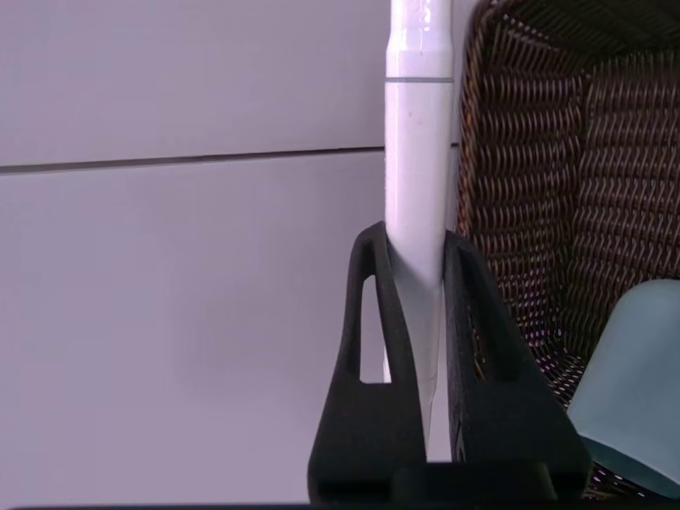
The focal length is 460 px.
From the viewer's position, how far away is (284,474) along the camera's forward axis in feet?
1.182

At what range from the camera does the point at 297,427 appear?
34.6 centimetres

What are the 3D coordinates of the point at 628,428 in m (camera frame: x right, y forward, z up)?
(0.143, 0.211, -0.086)

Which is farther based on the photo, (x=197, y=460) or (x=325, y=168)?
(x=197, y=460)

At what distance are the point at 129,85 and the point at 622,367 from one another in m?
0.286

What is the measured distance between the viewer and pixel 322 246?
0.981 feet

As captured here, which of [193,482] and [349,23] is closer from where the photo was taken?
[349,23]

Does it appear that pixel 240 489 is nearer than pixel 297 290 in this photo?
No

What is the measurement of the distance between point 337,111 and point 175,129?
0.090m

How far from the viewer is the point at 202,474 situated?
331 mm

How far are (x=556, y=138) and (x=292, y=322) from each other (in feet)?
0.745

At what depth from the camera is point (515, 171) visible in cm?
30.9

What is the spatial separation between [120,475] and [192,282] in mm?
146

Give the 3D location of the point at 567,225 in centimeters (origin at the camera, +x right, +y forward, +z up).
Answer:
(17.5, 33.6, 2.3)

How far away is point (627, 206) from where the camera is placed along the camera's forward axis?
0.297 metres

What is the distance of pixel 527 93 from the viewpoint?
0.298 m

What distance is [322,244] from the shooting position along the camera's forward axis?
299 millimetres

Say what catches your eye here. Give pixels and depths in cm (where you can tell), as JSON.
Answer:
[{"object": "dark basket", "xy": [518, 141], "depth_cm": 30.5}, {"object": "blue cup", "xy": [661, 382], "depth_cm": 21.6}, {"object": "pen", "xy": [418, 141]}]
